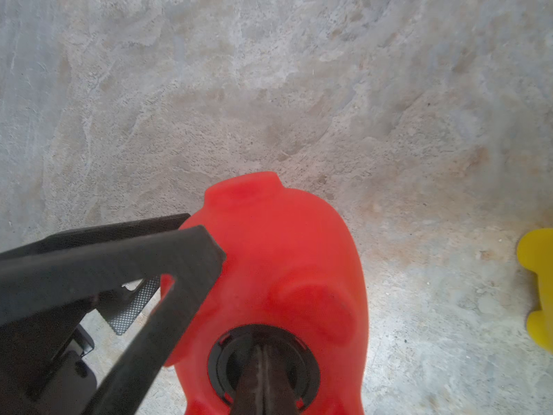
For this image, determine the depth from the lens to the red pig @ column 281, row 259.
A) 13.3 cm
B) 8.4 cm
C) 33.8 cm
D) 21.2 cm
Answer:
B
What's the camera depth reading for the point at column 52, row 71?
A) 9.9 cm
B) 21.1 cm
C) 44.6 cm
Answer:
B
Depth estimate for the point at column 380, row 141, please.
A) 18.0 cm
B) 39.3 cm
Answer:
A
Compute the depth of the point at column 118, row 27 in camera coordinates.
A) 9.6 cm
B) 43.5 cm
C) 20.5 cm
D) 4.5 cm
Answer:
C
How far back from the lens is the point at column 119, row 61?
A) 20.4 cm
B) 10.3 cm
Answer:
A
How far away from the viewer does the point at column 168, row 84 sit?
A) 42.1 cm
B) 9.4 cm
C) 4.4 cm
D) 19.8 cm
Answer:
D
